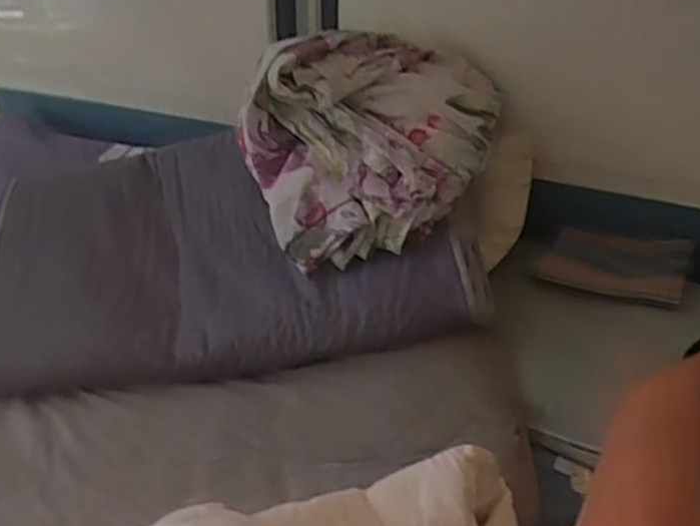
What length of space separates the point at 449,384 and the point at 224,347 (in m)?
0.36

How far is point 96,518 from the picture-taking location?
102.0cm

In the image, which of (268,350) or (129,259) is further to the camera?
(129,259)

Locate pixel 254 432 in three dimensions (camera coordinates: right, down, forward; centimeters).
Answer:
(-14.6, 25.9, 112.7)

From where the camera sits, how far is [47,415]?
1.19 metres

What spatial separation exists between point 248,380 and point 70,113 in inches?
40.05

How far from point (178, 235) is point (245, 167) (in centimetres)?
17.8

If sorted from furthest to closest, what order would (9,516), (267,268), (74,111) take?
(74,111) → (267,268) → (9,516)

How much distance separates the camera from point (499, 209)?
128.3cm

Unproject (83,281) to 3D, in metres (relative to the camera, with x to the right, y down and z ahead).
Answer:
(-0.469, 0.032, 1.296)

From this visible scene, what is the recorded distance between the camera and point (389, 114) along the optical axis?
1236 mm

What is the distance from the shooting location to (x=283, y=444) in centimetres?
109.3

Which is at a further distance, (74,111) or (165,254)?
(74,111)

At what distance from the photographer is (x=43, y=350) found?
4.079 ft

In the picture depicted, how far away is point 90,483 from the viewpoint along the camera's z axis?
106.6 cm

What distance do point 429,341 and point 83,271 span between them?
0.62 m

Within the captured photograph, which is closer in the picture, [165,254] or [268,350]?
[268,350]

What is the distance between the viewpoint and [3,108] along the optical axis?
1953mm

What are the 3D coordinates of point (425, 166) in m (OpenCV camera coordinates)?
(0.119, -0.152, 1.156)

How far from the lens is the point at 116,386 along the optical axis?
1.25 m

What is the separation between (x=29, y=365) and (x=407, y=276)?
25.50 inches

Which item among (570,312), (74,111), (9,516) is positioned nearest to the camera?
(9,516)

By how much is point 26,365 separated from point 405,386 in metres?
0.63
